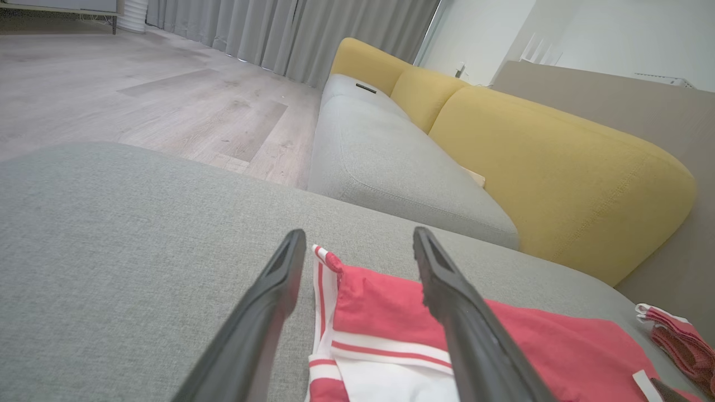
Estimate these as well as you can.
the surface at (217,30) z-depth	304 cm
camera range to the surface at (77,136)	88 cm
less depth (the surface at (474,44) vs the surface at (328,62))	The surface at (474,44)
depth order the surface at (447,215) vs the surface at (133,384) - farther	The surface at (447,215)
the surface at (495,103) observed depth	116 cm
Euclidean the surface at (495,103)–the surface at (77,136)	158 cm
